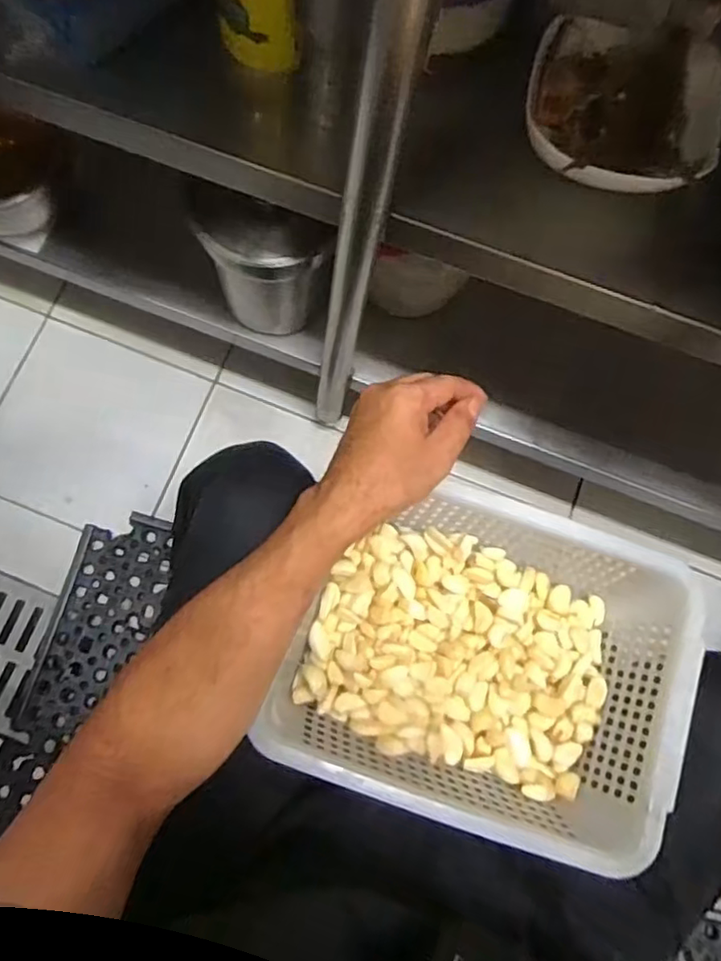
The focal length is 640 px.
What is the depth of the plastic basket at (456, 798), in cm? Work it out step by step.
Edge pixels: (305, 617), (685, 753)
Real size ~ 32.4 cm
Size in pixels = sqrt((685 - 305)**2 + (753 - 617)**2) = 404 px
Distance = focal length * real size / size in pixels = 640 * 32.4 / 404 = 51.3 cm
